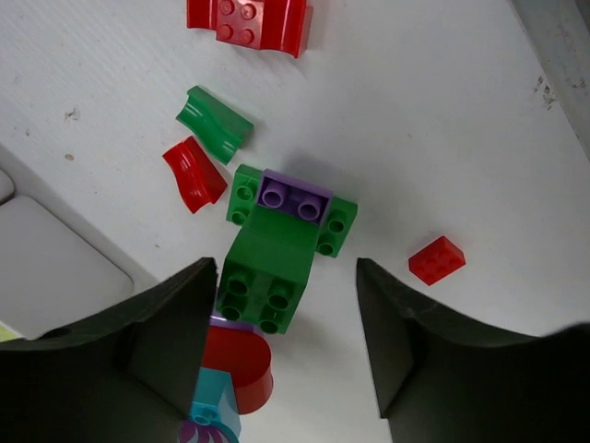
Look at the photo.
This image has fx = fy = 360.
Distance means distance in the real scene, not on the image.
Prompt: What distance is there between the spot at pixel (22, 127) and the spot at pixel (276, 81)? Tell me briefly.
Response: approx 5.8 inches

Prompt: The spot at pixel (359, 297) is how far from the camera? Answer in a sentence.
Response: I'd estimate 5.5 inches.

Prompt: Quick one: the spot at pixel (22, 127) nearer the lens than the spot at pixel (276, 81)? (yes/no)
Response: no

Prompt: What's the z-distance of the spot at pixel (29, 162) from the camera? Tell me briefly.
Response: About 8.2 inches.

